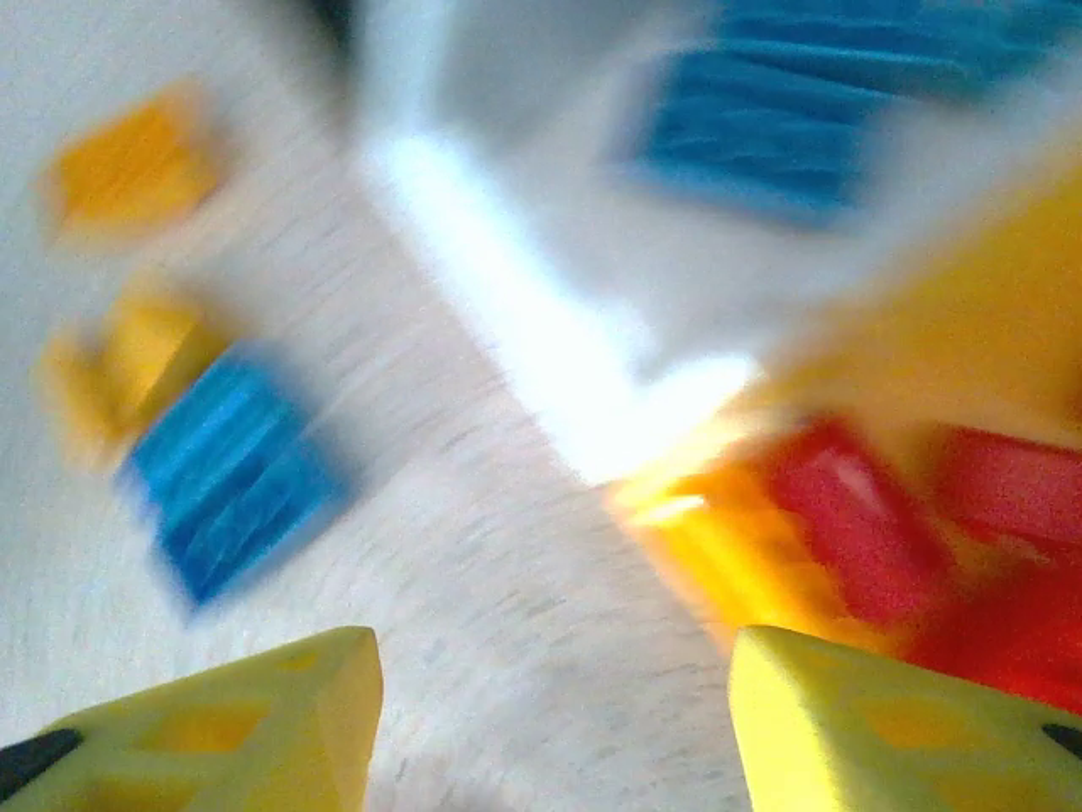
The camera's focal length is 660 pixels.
**What gripper opening do I need for the red lego at <869, 532> (cm)?**
around 2.8 centimeters

**open gripper how much for the blue lego at <239, 489> (cm)?**
around 6.0 centimeters

**Now determine: the blue lego at <239, 489> or the red lego at <869, 532>, which is farther from the camera?**
the blue lego

**How long is the red lego at <869, 532> (cm)?**
around 5.1 centimeters

**What's the straight distance from the blue lego at <239, 489> over to the red lego at <869, 532> (cm)?**
around 18.7 centimeters

